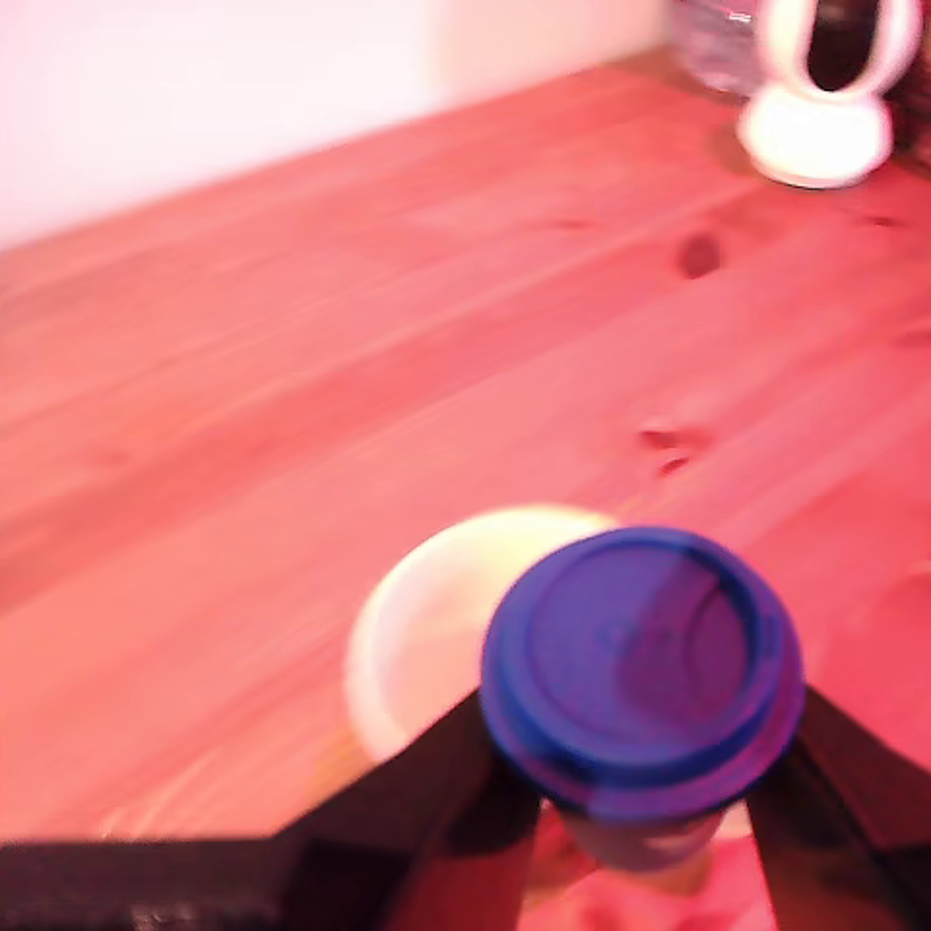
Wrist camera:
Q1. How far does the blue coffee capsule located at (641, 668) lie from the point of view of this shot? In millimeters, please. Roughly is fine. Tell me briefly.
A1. 90 mm or so.

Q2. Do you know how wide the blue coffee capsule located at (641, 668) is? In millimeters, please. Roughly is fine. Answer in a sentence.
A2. I'd estimate 32 mm.

